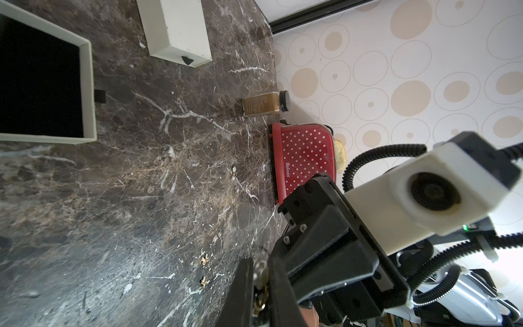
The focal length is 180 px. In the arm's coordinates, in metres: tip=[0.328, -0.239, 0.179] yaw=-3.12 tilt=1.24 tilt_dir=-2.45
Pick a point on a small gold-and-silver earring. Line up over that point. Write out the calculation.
Small gold-and-silver earring: at (260, 283)
Spot straight below the gripper: (86, 238)
Gap right in the image ≈ -0.005 m, ignoring height (the point only appears right of the landing spot because of the viewpoint)
Gap up in the image ≈ -0.005 m
Image right, in the arm's axes = (cos(yaw), sin(yaw)) = (cos(-3.12), sin(-3.12)) = (-1.000, -0.022)
Image up, in the arm's axes = (-sin(yaw), cos(yaw)) = (0.022, -1.000)
Move = gap right * image right + gap up * image up = -0.005 * (-1.000, -0.022) + (-0.005) * (0.022, -1.000) = (0.005, 0.005) m
Target = tip + move = (0.328, -0.239) + (0.005, 0.005) = (0.333, -0.234) m
Distance to move = sqrt(0.005^2 + 0.005^2) = 0.007 m
Already lined up (within 0.02 m)? 0.007 < 0.02, so yes
